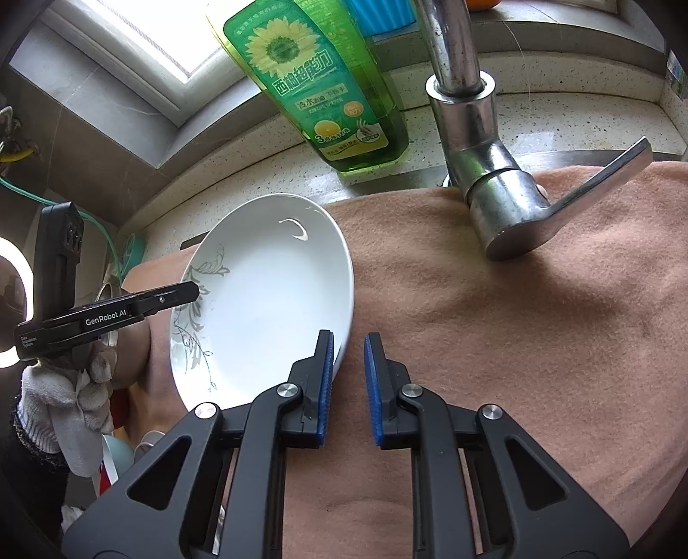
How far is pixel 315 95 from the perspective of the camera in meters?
0.158

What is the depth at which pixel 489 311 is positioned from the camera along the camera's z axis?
0.121m

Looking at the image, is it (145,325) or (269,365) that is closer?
(269,365)

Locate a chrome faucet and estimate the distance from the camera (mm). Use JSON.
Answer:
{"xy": [485, 172], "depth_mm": 111}

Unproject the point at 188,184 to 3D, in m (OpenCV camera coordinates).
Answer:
(-0.265, -0.146, 0.372)

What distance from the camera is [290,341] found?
0.545 ft

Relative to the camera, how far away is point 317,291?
0.166 meters

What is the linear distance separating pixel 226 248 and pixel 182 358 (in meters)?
0.101

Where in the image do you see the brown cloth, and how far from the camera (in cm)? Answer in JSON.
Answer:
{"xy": [515, 323], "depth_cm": 11.3}

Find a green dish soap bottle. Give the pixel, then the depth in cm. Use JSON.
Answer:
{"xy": [318, 86], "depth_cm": 15.1}

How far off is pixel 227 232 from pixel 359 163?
133mm

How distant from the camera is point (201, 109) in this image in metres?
0.347

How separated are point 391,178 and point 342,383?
6.79 inches

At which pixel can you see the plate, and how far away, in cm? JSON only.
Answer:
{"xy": [267, 310], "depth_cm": 18.5}

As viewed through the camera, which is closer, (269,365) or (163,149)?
(269,365)

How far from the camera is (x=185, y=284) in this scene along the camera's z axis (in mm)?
197

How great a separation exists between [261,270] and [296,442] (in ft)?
0.494

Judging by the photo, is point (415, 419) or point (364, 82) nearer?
point (415, 419)

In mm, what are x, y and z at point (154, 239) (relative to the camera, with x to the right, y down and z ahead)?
(-400, -68, 447)

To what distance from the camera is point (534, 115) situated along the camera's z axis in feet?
0.574

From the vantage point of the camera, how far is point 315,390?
3.19 inches
